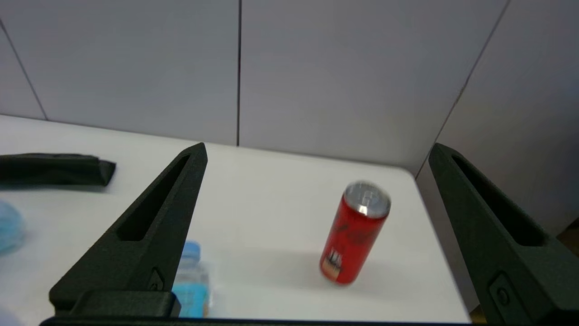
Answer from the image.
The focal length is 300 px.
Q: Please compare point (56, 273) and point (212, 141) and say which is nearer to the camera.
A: point (56, 273)
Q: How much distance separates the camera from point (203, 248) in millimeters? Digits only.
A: 467
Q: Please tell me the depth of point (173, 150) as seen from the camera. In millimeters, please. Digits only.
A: 651
